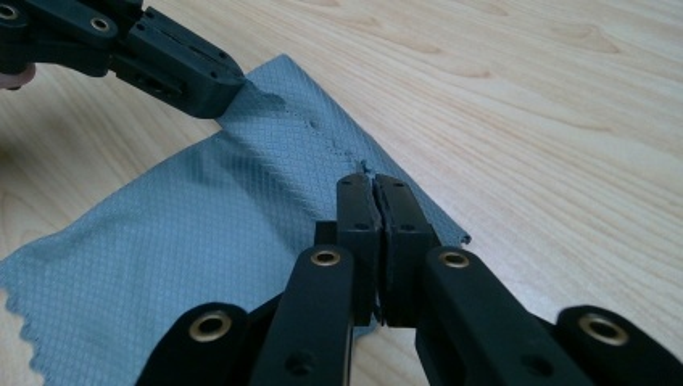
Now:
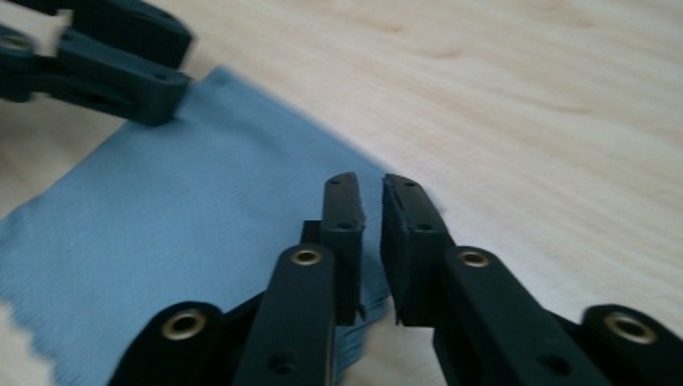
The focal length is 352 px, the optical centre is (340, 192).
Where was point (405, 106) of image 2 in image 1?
[438, 118]
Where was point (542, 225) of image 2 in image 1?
[554, 227]
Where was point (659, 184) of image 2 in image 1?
[671, 198]
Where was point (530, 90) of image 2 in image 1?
[554, 109]
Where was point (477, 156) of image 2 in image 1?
[500, 164]
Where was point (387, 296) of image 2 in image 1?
hidden
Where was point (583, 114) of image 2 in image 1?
[603, 133]
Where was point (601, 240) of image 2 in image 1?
[609, 243]
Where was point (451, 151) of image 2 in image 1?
[477, 159]
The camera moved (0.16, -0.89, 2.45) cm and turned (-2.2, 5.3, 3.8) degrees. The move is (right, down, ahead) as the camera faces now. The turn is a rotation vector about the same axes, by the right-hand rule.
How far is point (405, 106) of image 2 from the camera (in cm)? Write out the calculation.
Match in image 1: (438, 118)
Lens distortion: small
Corrected for the turn = (438, 118) rotated by (2.2, -5.3, -3.8) degrees = (399, 100)
Parallax in x = 399 − 405 = -6 px, too small to triangulate
Depth ≈ 15.8 cm
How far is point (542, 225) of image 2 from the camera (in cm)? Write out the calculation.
Match in image 1: (554, 227)
Lens distortion: small
Corrected for the turn = (554, 227) rotated by (2.2, -5.3, -3.8) degrees = (513, 200)
Parallax in x = 513 − 542 = -29 px
Pixels from centre = 513 − 340 = 173 px
Depth = (focal length × move right − pixels from centre × move ahead) ÷ parallax = (352 × 0.16 − 173 × 2.45) ÷ (-29) = (56.32 − 423.85) ÷ (-29) = -367.53 ÷ (-29) = 12.7 cm
